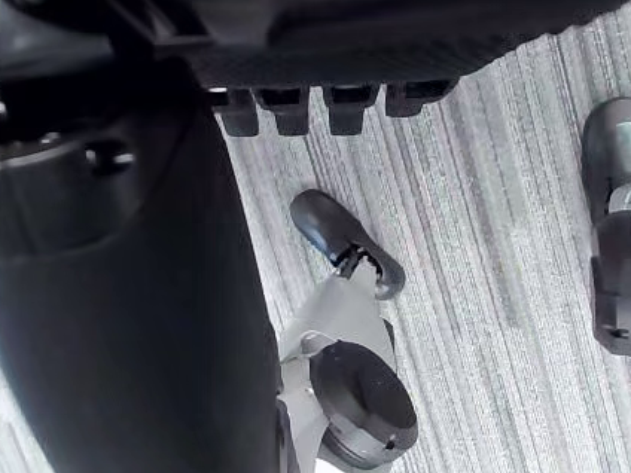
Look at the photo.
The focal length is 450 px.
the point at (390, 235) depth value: 61.7 cm
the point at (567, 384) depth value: 60.1 cm
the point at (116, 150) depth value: 4.9 cm
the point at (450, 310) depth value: 62.1 cm
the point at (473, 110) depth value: 55.5 cm
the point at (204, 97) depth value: 6.3 cm
